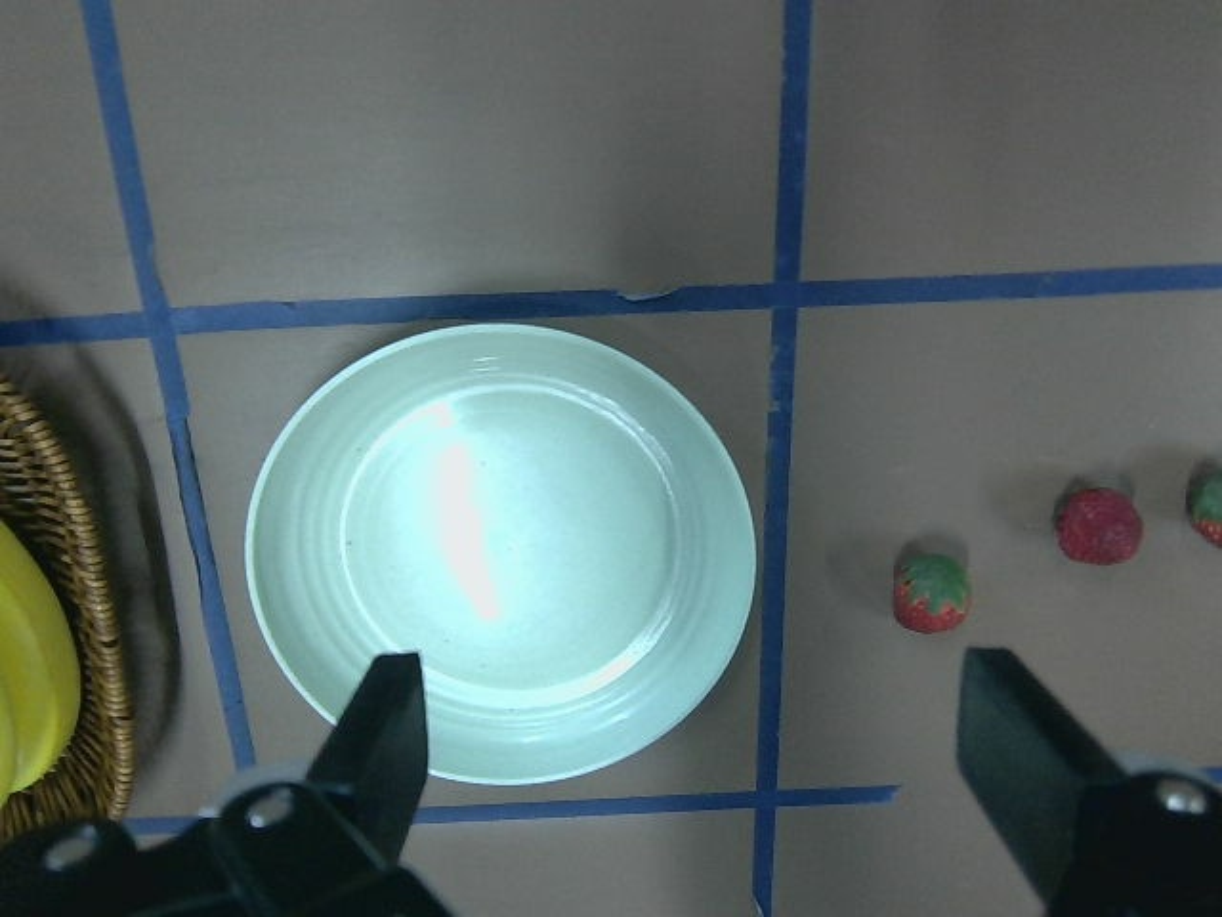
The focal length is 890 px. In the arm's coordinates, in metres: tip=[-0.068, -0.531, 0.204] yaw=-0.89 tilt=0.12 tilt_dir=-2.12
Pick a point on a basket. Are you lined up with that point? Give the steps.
Basket: at (44, 507)
Going straight down, the gripper lands at: (647, 405)
Offset right in the picture ≈ -0.235 m
Offset up in the picture ≈ -0.036 m
Picture right, in the arm's axes = (cos(yaw), sin(yaw)) = (cos(-0.89), sin(-0.89)) = (0.629, -0.777)
Picture up, in the arm's axes = (-sin(yaw), cos(yaw)) = (0.777, 0.629)
Move = offset right × picture right + offset up × picture up = -0.235 × (0.629, -0.777) + (-0.036) × (0.777, 0.629) = (-0.176, 0.160) m
Target = tip + move = (-0.068, -0.531) + (-0.176, 0.160) = (-0.244, -0.371) m
Distance to move = √((-0.176)² + 0.160²) = 0.238 m
Lined up (within 0.02 m)? 0.238 ≥ 0.02, so no
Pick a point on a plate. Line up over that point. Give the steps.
Plate: at (503, 501)
Going straight down, the gripper lands at: (647, 405)
Offset right in the picture ≈ -0.058 m
Offset up in the picture ≈ -0.042 m
Picture right, in the arm's axes = (cos(yaw), sin(yaw)) = (cos(-0.89), sin(-0.89)) = (0.629, -0.777)
Picture up, in the arm's axes = (-sin(yaw), cos(yaw)) = (0.777, 0.629)
Move = offset right × picture right + offset up × picture up = -0.058 × (0.629, -0.777) + (-0.042) × (0.777, 0.629) = (-0.069, 0.019) m
Target = tip + move = (-0.068, -0.531) + (-0.069, 0.019) = (-0.137, -0.512) m
Distance to move = √((-0.069)² + 0.019²) = 0.072 m
Already lined up (within 0.02 m)? 0.072 ≥ 0.02, so no
